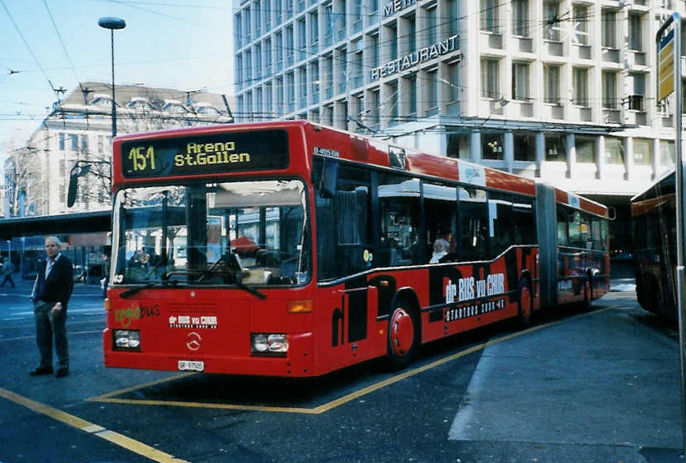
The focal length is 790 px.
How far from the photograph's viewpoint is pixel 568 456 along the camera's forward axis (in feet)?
18.8

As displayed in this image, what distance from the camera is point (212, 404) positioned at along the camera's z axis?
8.03 metres

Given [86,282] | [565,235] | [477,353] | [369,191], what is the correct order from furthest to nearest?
[86,282] → [565,235] → [477,353] → [369,191]

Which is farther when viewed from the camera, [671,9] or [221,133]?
[671,9]

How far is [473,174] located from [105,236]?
39.0m

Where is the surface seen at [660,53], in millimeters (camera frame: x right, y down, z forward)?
(2374, -1330, 5947)

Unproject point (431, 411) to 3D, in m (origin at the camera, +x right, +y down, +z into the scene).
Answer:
(0.82, 1.68, 7.42)

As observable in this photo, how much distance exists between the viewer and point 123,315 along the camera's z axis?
8.31 metres

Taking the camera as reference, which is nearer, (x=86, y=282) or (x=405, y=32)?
(x=405, y=32)

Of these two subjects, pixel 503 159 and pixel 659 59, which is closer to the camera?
pixel 659 59

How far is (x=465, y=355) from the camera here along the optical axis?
1159 centimetres

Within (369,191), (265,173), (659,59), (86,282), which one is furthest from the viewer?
(86,282)

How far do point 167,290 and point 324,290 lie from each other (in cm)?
160

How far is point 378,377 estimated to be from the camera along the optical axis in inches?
380

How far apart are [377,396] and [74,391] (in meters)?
3.34

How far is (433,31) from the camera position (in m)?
38.8

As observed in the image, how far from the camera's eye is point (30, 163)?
222ft

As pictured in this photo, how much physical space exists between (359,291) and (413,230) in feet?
6.07

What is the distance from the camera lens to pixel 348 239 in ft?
28.6

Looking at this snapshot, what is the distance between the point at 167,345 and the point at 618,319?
1178cm

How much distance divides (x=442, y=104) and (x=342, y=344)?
102ft

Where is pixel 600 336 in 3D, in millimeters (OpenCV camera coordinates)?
(4295, 1760, 13263)

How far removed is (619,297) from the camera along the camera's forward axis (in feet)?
88.2
